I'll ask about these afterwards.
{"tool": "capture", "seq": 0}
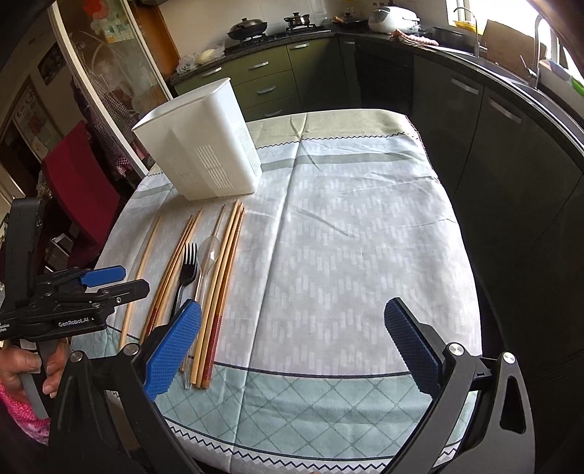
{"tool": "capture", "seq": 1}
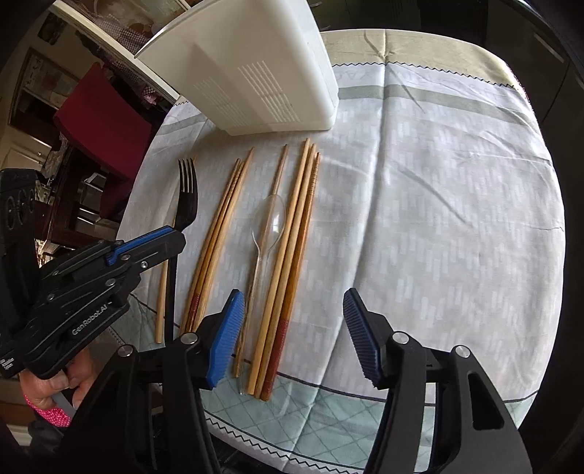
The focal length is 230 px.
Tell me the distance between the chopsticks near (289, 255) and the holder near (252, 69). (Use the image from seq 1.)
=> 152 millimeters
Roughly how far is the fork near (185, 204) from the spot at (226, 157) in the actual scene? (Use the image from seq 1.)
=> 111 millimeters
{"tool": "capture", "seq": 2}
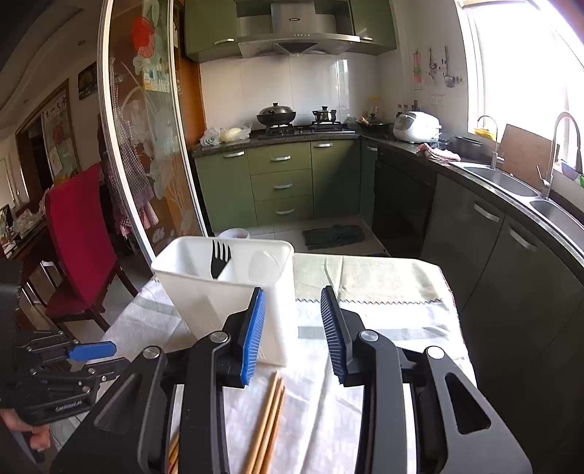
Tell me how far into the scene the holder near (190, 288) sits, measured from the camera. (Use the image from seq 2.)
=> 195 millimeters
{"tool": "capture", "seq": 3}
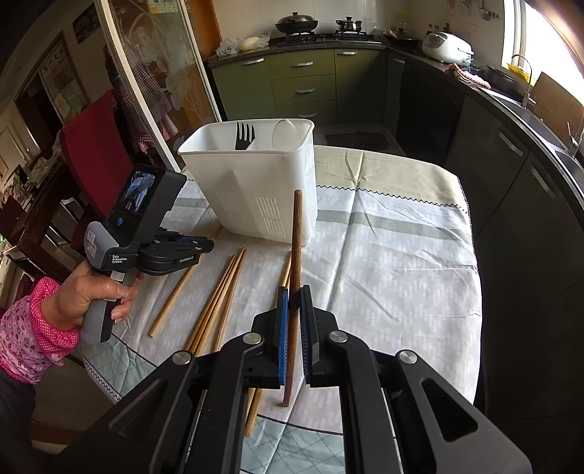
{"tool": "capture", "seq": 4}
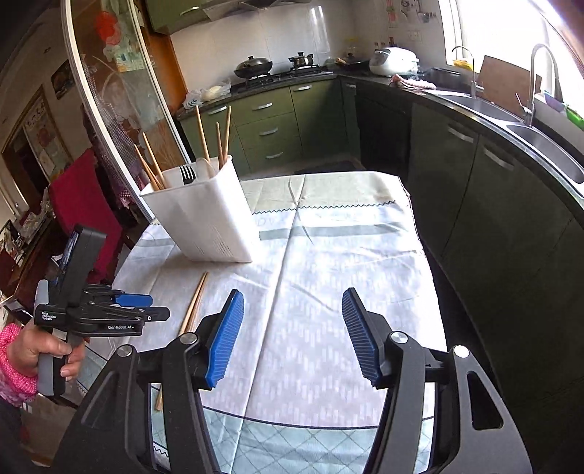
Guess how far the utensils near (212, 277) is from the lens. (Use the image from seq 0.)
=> 249 millimeters
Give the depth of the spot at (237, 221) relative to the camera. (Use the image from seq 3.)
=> 303 millimeters
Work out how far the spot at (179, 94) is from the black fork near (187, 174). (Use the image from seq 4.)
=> 1859 millimeters
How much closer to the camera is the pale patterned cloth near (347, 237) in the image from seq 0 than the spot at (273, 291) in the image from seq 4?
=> 66 millimeters
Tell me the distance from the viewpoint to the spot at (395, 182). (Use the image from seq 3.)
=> 354 millimeters
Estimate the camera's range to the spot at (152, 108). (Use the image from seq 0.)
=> 980 millimeters
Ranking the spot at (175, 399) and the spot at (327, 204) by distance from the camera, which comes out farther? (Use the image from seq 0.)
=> The spot at (327, 204)
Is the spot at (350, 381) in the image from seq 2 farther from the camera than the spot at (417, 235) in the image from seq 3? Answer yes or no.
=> No
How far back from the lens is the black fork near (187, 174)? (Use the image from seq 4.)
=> 301 millimeters
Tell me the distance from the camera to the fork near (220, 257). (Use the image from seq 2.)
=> 248 millimeters
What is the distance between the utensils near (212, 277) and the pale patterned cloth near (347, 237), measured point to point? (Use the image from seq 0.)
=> 160 millimeters
